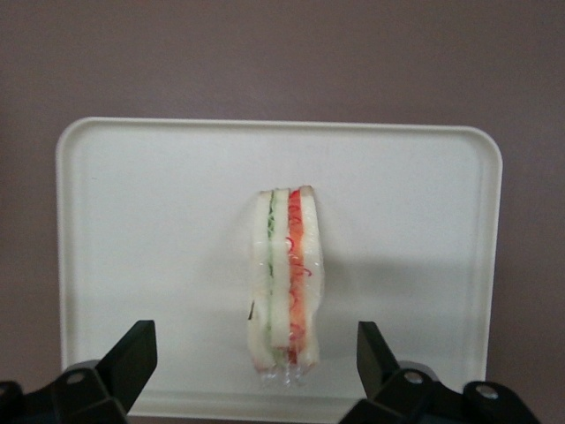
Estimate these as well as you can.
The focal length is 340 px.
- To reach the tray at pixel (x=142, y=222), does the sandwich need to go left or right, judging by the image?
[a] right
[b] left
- b
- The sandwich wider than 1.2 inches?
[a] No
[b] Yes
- b
